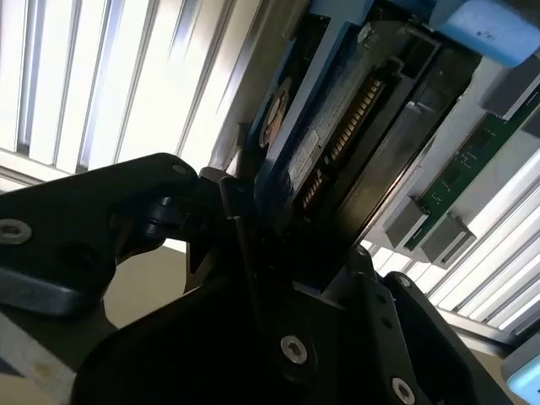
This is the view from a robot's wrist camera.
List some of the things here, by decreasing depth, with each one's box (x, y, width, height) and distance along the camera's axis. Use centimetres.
gray metal block: [501, 333, 39, 48]; 31.9 cm
gray metal block: [421, 214, 55, 54]; 24.4 cm
gray metal block: [385, 197, 43, 51]; 23.8 cm
green circuit board: [405, 86, 135, 165]; 20.8 cm
gray metal block: [480, 55, 60, 65]; 19.7 cm

